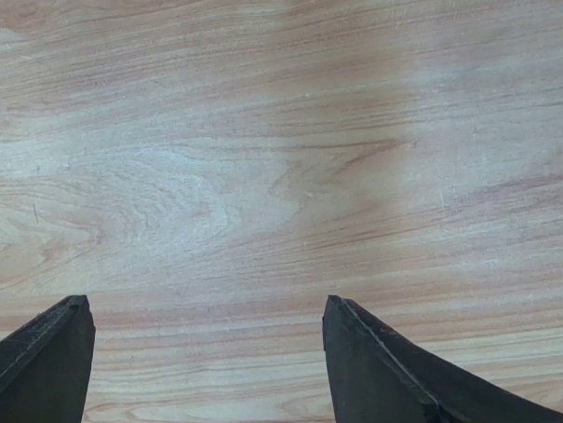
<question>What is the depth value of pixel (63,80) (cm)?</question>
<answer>around 24.1cm</answer>
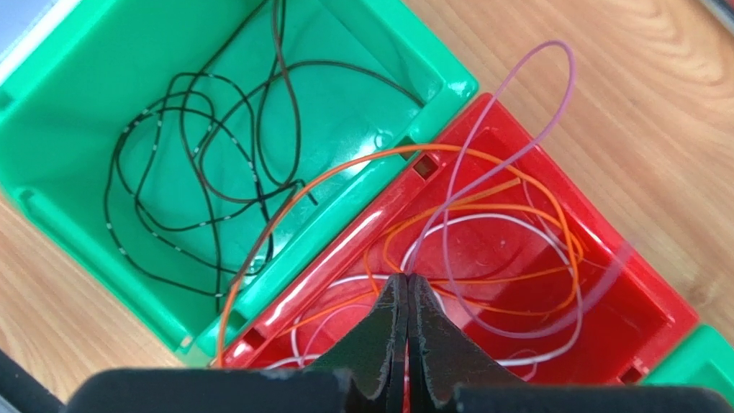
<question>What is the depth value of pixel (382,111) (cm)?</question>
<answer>around 24.2cm</answer>
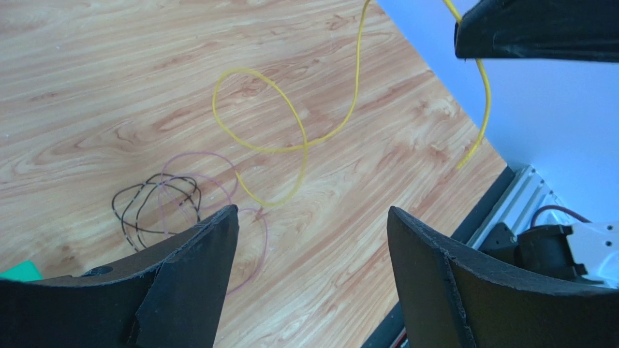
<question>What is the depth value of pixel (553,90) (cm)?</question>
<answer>around 56.4cm</answer>
